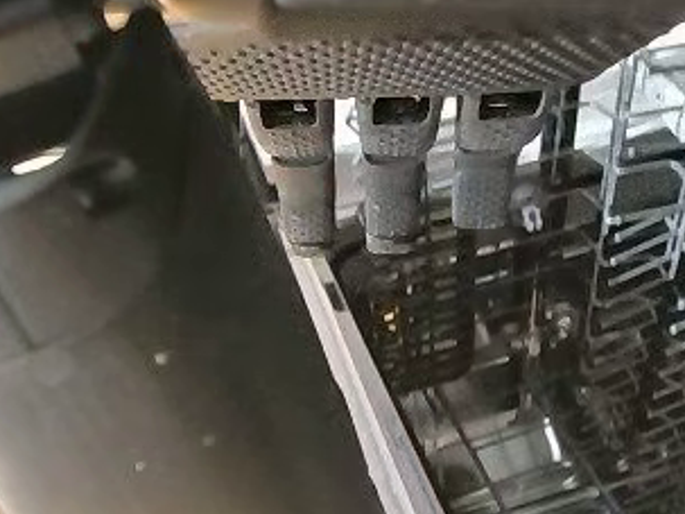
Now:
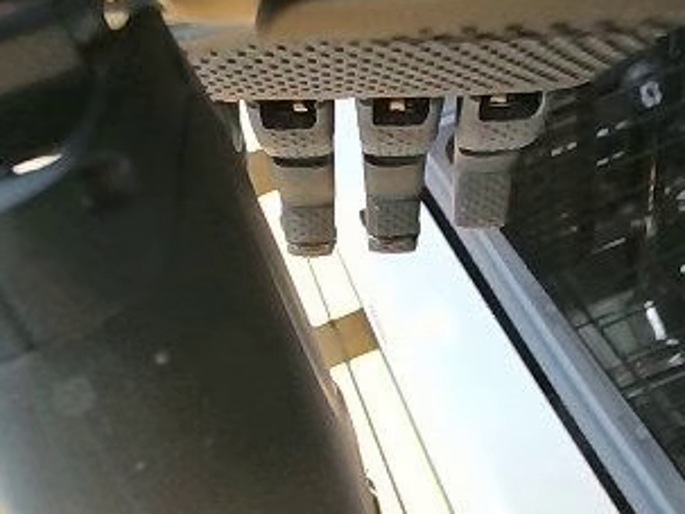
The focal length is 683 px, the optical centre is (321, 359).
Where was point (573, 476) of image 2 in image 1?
out of view
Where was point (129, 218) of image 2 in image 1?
on the gripper
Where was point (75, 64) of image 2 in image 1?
on the gripper
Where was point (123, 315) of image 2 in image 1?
on the gripper
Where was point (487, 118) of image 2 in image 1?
on the gripper
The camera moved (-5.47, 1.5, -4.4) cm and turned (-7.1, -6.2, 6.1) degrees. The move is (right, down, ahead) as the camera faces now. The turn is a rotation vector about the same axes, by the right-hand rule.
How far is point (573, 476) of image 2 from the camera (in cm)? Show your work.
Match in image 1: out of view, so can't triangulate
Estimated depth: about 30.5 cm
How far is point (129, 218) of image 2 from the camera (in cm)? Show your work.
Match in image 1: it moves with the camera, so can't triangulate
Estimated depth: about 5.0 cm
